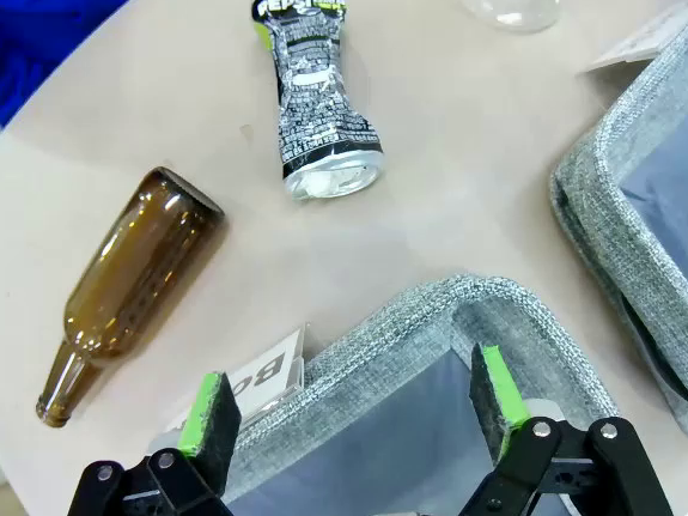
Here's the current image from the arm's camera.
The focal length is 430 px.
deeper object, the spot at <194, 65> vs the spot at <598, 93>: the spot at <194, 65>
the spot at <0, 437> range from camera: 10.8in
the spot at <121, 263> depth (from camera): 8.4in
nearer item, the spot at <549, 438> vs the spot at <233, 490>: the spot at <549, 438>
the spot at <609, 7> distance from viewpoint: 9.5in
